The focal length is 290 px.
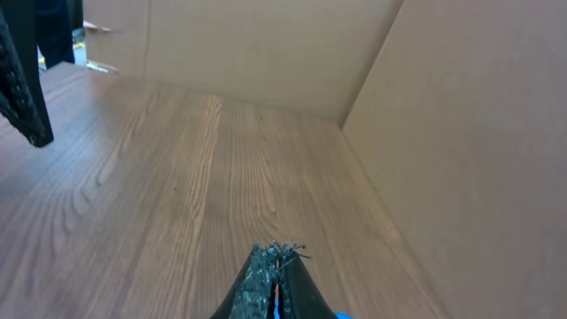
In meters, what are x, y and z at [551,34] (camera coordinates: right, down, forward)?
(0.345, -0.158, 0.364)

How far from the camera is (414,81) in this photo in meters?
0.611

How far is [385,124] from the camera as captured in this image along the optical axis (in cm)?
69.0

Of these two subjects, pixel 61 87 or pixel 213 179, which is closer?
pixel 213 179

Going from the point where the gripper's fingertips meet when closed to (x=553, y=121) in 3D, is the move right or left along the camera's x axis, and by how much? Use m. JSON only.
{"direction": "right", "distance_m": 0.330}

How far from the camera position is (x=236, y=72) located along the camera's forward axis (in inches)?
34.38

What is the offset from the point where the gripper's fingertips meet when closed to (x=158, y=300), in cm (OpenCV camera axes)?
(-14.2, 13.0, 23.5)

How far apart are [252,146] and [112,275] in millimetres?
414

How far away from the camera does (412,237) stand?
53.8cm

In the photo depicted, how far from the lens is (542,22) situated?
0.377m

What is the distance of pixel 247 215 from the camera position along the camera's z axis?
1.601ft

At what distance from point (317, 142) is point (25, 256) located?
65.3 centimetres

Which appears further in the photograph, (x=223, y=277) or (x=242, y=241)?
(x=242, y=241)

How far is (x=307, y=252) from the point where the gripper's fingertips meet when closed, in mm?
382

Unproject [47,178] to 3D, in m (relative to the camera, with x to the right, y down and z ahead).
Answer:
(-0.356, 0.031, 0.433)

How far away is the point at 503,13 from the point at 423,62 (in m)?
0.168

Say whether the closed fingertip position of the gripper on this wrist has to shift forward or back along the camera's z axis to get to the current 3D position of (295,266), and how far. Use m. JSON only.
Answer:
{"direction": "back", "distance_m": 0.017}

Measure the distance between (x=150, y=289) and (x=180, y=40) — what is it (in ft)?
2.280

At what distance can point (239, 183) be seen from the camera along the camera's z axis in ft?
1.830

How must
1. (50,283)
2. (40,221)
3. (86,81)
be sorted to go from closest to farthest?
(50,283) → (40,221) → (86,81)

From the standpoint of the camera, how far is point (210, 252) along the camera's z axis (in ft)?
1.332

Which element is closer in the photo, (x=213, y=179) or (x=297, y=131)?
(x=213, y=179)

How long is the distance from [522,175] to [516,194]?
0.025 m

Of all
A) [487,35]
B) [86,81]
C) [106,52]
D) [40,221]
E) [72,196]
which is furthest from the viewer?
[106,52]

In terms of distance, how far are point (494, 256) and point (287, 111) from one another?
691mm

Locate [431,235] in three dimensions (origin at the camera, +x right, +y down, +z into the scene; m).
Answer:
(0.261, 0.134, 0.494)

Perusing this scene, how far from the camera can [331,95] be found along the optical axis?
3.038ft
